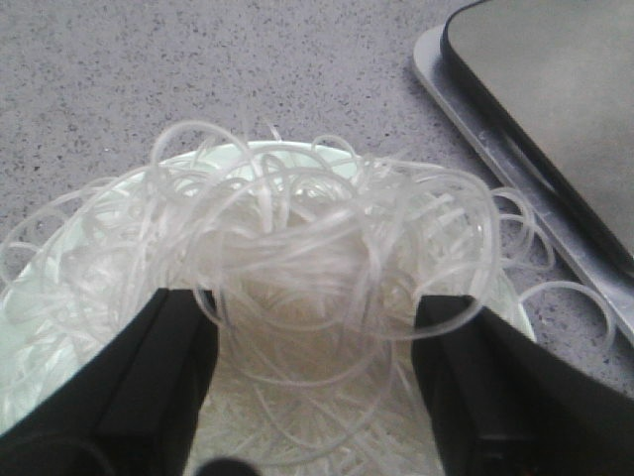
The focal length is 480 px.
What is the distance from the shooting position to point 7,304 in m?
0.165

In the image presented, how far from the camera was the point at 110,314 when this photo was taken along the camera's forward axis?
15.4 cm

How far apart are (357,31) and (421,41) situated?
43mm

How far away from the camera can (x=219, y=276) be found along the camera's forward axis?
0.126 meters

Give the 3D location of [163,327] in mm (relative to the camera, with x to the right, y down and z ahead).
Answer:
(-30, 22, 96)

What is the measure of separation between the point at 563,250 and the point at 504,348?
0.108 m

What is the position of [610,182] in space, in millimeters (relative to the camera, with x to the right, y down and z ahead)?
(102, -12, 171)

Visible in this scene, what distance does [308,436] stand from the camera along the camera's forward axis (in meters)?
0.133

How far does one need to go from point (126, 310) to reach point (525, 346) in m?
0.116

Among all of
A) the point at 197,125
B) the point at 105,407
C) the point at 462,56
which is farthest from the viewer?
the point at 197,125

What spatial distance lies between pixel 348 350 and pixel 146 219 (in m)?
0.078

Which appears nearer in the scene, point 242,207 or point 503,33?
point 242,207

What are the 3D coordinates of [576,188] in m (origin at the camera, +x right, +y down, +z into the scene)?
(0.090, -0.009, 0.170)

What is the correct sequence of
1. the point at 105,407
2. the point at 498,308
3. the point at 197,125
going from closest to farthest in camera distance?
the point at 105,407, the point at 498,308, the point at 197,125

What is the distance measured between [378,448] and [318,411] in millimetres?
19

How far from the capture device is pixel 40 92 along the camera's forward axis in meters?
0.235

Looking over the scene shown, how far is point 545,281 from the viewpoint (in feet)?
0.625

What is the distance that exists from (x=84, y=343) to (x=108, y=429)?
0.096 m

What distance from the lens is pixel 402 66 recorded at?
0.803 ft

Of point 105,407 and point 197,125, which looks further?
point 197,125

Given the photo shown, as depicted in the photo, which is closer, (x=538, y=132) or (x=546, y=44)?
(x=538, y=132)

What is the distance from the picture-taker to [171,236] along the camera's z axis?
0.471 feet

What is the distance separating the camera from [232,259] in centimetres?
12.7
